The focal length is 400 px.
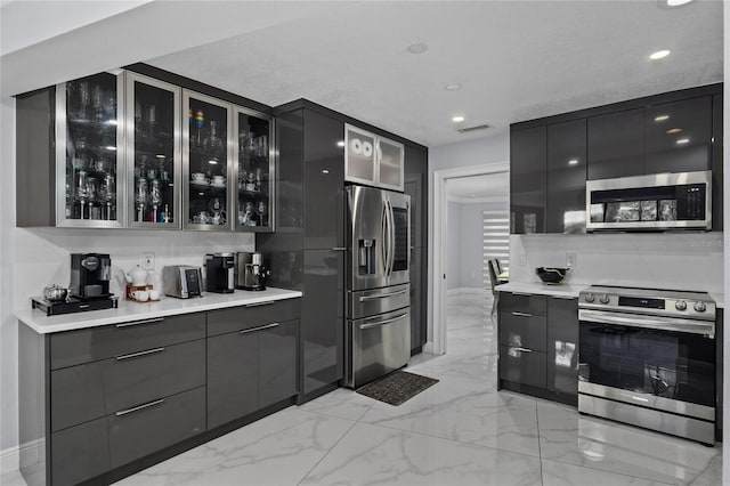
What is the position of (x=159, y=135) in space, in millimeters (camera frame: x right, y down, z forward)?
(-1355, -710, 2623)

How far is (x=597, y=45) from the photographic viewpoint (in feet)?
7.36

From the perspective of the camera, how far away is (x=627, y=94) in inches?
119

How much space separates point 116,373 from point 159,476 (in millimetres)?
630

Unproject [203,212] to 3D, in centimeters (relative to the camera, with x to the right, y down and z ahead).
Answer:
(-117, -22, 290)

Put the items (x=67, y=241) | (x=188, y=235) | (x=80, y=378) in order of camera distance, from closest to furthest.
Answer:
(x=80, y=378) < (x=67, y=241) < (x=188, y=235)

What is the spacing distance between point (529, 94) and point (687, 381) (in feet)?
7.40

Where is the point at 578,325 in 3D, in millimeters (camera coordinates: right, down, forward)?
(1639, 634, 3053)

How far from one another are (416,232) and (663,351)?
2.45 m

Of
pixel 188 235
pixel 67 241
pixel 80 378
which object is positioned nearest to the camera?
pixel 80 378

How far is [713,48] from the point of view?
2.27m

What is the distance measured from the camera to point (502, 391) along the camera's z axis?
3508 millimetres

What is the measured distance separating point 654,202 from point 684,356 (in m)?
1.12

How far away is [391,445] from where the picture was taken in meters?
2.58

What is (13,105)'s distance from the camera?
230 cm

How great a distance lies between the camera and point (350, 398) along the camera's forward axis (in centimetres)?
333

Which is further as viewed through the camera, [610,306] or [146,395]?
[610,306]

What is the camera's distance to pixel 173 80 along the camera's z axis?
268 centimetres

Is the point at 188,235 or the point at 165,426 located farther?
the point at 188,235

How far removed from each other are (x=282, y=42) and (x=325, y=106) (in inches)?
42.9

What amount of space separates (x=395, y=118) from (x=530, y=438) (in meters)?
2.75

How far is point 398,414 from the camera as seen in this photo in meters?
3.04

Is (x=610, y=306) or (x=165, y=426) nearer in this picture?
(x=165, y=426)
